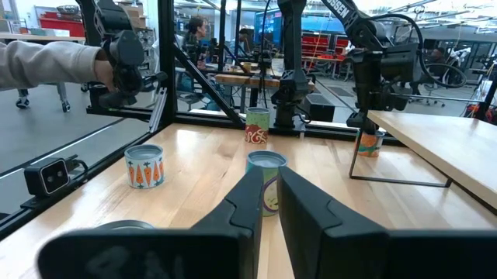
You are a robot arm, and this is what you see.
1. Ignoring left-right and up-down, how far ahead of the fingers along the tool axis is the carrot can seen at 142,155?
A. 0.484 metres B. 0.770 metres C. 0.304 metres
C. 0.304 metres
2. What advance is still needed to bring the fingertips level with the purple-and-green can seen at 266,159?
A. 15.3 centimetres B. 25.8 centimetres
B. 25.8 centimetres
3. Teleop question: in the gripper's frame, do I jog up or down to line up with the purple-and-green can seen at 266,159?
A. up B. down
B. down
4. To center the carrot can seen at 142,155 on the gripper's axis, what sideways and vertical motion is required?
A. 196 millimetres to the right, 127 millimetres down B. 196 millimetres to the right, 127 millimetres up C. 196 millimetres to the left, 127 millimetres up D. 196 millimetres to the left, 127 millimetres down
D. 196 millimetres to the left, 127 millimetres down
